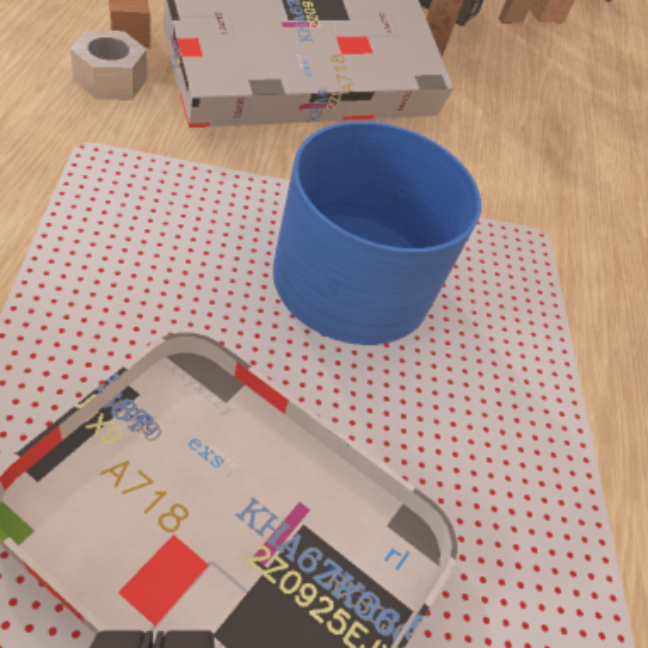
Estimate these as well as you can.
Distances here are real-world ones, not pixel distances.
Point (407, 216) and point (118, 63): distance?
About 0.193 m.

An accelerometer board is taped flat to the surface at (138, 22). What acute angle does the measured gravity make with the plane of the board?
About 0 deg.

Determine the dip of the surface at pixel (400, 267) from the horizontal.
About 90 deg.

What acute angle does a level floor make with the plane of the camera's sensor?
About 41 deg.

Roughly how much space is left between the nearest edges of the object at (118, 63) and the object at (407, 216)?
About 0.140 m.

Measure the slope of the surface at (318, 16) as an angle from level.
About 14 deg.

